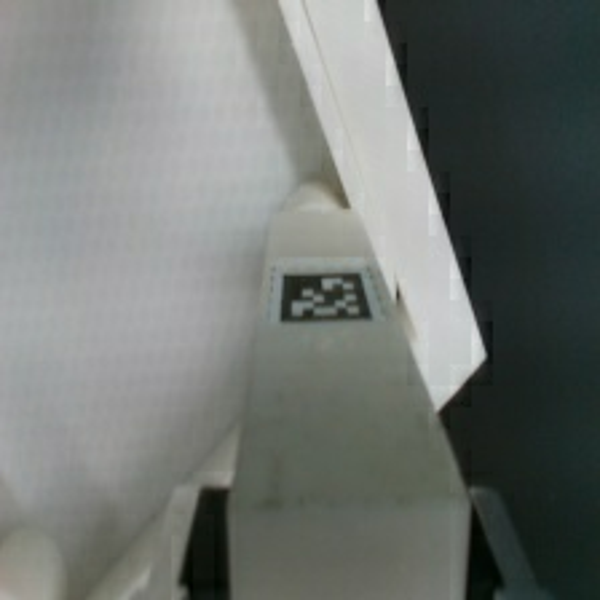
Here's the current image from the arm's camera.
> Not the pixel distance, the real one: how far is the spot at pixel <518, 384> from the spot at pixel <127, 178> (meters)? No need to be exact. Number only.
0.18
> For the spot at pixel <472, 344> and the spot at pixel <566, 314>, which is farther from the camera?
spot at pixel <566, 314>
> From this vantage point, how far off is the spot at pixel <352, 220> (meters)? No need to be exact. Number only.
0.15
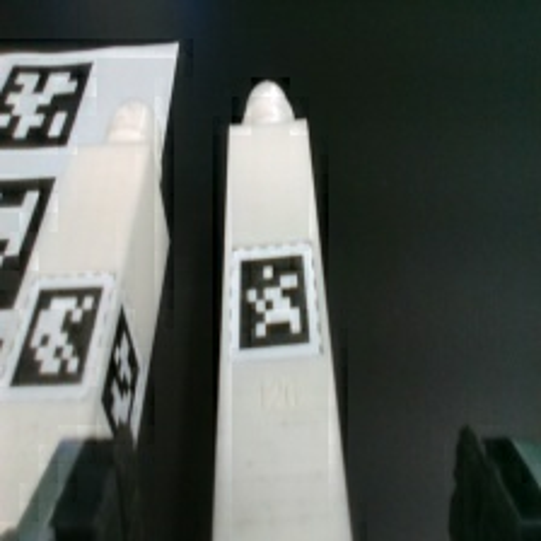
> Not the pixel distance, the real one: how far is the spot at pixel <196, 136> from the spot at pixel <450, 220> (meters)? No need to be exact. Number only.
0.12
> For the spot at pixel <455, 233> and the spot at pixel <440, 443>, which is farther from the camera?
spot at pixel <455, 233>
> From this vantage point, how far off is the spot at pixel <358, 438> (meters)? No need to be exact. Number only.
0.13
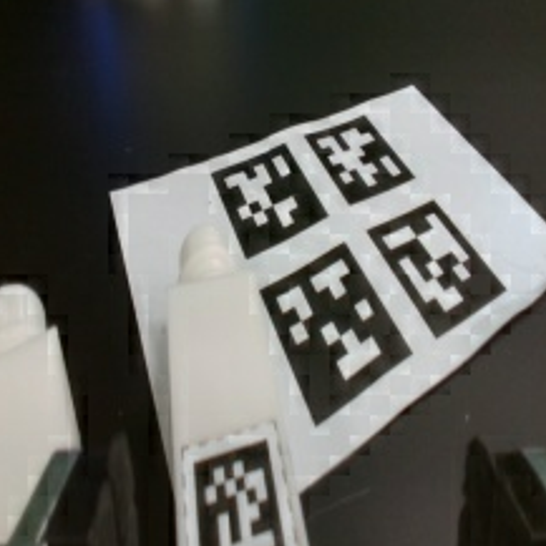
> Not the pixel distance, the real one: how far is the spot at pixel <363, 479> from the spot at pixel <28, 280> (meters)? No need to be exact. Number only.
0.15
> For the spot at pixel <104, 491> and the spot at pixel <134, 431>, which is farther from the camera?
spot at pixel <134, 431>
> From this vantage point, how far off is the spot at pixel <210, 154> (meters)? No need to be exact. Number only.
0.23
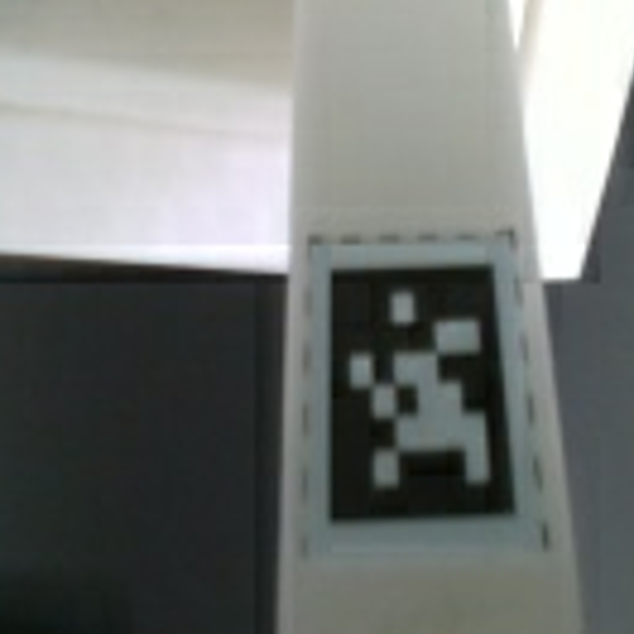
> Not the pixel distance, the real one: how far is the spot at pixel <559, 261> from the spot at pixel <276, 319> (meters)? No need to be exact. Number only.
0.08
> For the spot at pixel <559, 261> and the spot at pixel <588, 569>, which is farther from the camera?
spot at pixel <588, 569>
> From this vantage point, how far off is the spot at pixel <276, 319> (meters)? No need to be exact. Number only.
0.21
